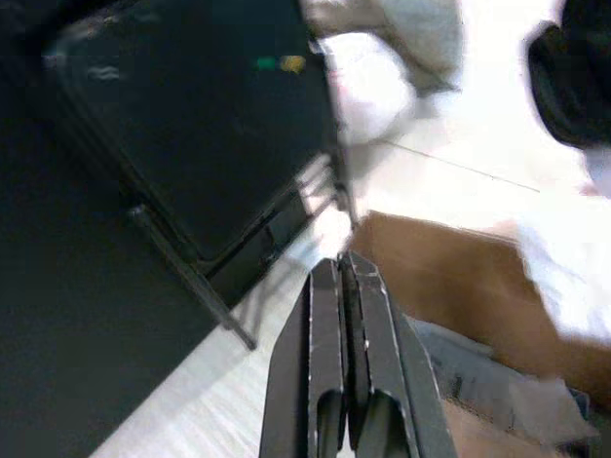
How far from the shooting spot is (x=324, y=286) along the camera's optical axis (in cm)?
8.7

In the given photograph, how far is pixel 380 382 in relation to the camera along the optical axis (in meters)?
0.07

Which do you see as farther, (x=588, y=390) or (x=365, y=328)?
(x=588, y=390)

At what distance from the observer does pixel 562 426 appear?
602 mm

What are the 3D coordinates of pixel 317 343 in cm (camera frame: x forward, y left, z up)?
(7.3, -0.2, -2.1)

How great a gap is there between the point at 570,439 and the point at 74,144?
30.85 inches

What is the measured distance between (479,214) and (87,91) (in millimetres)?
891

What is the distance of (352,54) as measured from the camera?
42.15 inches

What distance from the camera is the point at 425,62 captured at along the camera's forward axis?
1177mm

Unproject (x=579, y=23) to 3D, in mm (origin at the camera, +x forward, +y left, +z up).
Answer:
(570, -393, 294)

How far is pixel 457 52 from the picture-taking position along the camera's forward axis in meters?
1.16

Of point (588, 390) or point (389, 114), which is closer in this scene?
point (588, 390)

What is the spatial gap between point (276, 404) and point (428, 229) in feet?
1.58

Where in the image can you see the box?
(451,286)

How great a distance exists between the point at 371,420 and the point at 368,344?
1.2cm

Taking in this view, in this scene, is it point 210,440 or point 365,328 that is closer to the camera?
point 365,328

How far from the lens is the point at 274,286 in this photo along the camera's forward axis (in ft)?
3.29

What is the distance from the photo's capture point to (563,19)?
58.7cm
